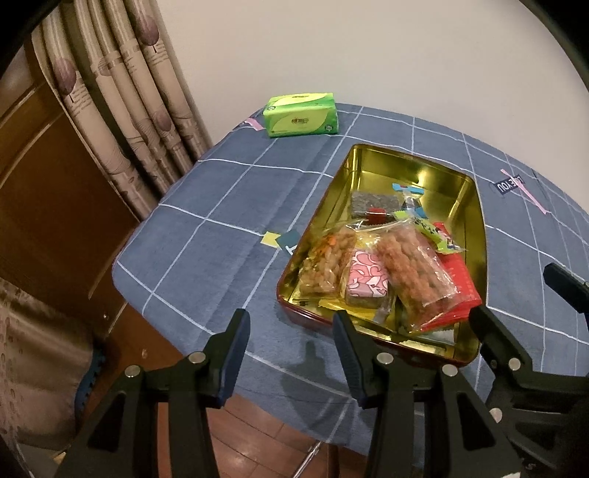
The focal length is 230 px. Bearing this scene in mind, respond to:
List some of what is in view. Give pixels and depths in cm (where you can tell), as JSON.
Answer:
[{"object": "gold tin tray", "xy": [475, 228], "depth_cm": 19.2}, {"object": "wooden floor", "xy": [258, 434], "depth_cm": 52.8}, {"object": "red packet", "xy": [460, 291], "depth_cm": 13.8}, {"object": "wooden door", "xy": [44, 177]}, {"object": "green tissue pack", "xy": [300, 114], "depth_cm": 34.6}, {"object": "blue-wrapped candy", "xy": [407, 191], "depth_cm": 23.9}]

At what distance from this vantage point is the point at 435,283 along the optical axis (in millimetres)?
135

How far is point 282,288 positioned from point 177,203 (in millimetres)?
259

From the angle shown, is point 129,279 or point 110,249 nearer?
point 129,279

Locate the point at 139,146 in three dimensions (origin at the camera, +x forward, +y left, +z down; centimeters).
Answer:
(55.0, 48.8, -34.7)

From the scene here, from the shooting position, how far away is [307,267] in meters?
0.206

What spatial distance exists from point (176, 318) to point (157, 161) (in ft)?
2.228

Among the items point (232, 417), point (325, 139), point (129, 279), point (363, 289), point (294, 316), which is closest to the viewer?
point (363, 289)

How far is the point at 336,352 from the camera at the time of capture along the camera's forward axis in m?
0.183

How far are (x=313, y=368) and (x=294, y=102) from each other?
41.2cm

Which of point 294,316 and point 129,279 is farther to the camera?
point 129,279

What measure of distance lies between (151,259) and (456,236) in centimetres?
40.4

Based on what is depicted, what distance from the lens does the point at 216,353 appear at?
78mm

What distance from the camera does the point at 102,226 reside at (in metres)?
0.657

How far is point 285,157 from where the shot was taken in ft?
1.148

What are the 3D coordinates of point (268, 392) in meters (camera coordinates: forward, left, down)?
(0.171, 0.019, 0.122)

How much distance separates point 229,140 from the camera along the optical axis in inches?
16.55

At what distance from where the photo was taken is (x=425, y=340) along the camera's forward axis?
0.163 m
